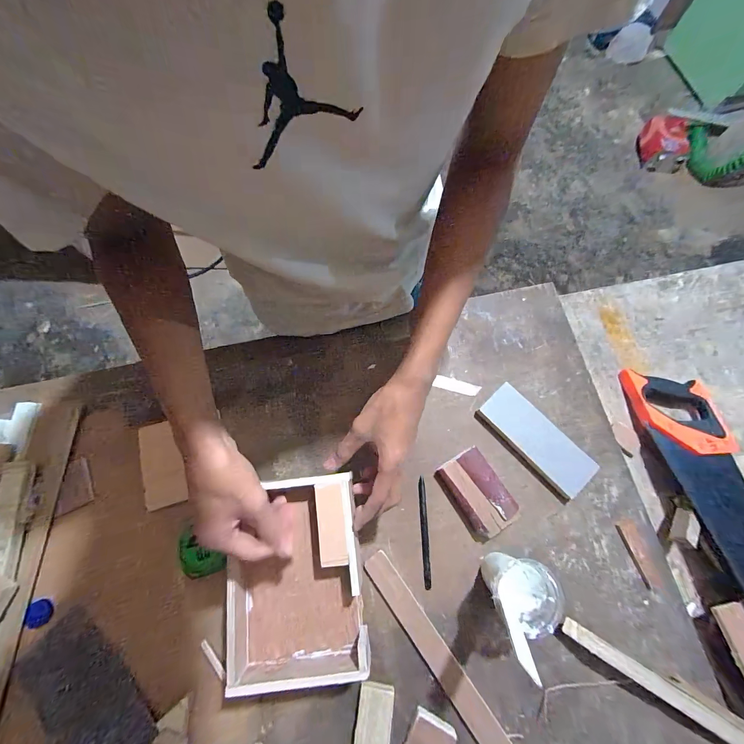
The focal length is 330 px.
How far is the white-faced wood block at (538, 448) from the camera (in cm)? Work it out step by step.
Opposite edges: (491, 395), (585, 486)
Actual size across the view ≈ 18.9 cm
Size in the image = √((585 − 491)² + (486 − 395)²) = 131 px
Depth = focal length × actual size ÷ size in the image = 330 × 18.9 ÷ 131 = 47.6 cm
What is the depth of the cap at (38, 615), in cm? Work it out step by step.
Opposite edges: (38, 598), (38, 628)
Actual size across the view ≈ 3.8 cm
Size in the image = 628 − 598 = 30 px
Depth = focal length × actual size ÷ size in the image = 330 × 3.8 ÷ 30 = 41.8 cm
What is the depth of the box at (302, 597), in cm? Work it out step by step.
Opposite edges: (297, 478), (297, 690)
Actual size across the view ≈ 24.2 cm
Size in the image = 690 − 478 = 212 px
Depth = focal length × actual size ÷ size in the image = 330 × 24.2 ÷ 212 = 37.7 cm
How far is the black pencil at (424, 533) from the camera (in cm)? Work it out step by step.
Opposite edges: (421, 475), (428, 590)
Actual size across the view ≈ 15.8 cm
Size in the image = √((428 − 421)² + (590 − 475)²) = 115 px
Depth = focal length × actual size ÷ size in the image = 330 × 15.8 ÷ 115 = 45.3 cm
